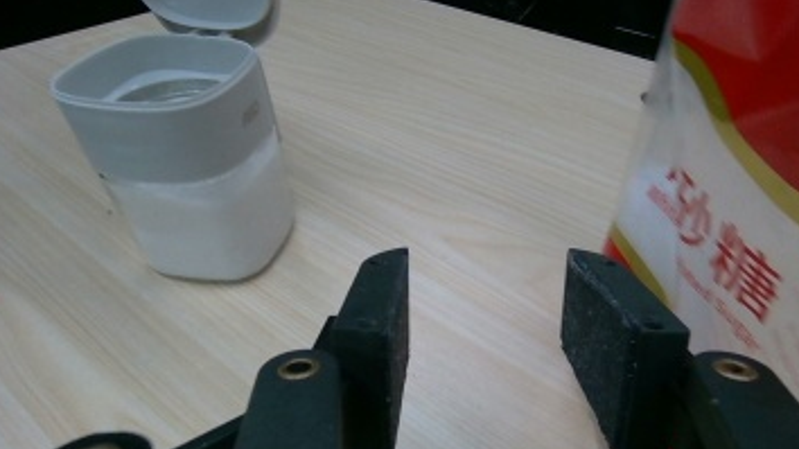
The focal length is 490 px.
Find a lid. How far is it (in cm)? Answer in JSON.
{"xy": [233, 12], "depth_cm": 24.7}
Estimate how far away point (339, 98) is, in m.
0.42
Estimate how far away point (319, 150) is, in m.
0.36
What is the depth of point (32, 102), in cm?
39.8
